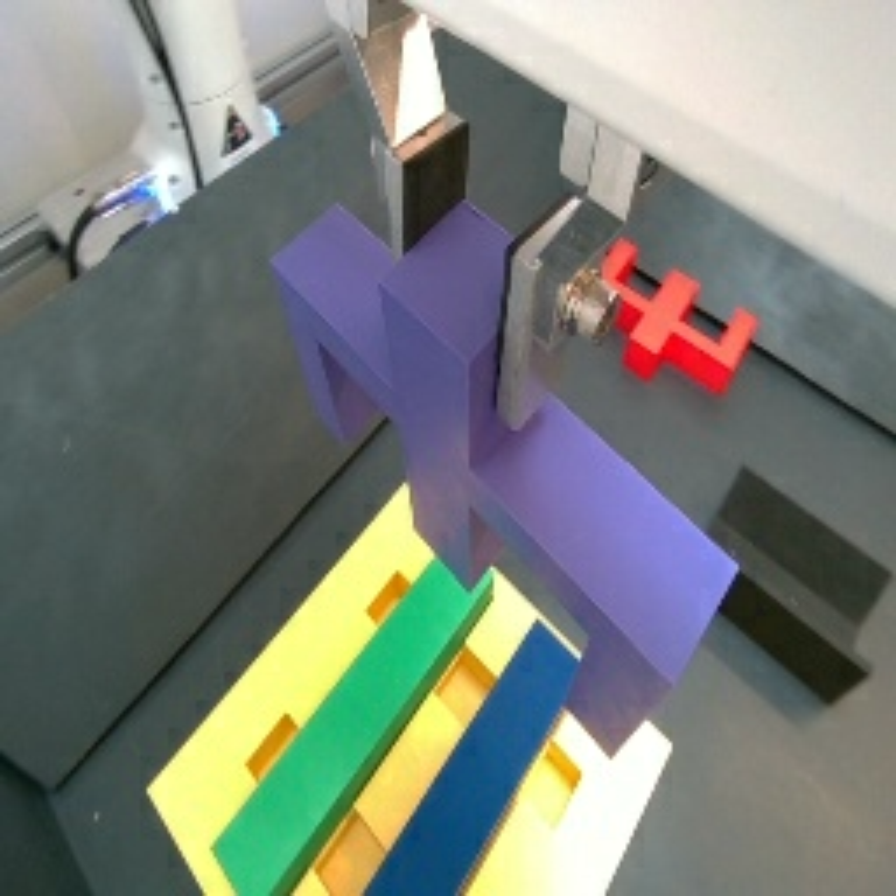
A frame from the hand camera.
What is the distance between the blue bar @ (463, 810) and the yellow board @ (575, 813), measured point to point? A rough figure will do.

Estimated: 0.07 m.

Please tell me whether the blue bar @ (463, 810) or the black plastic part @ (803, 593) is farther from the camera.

The farther one is the black plastic part.

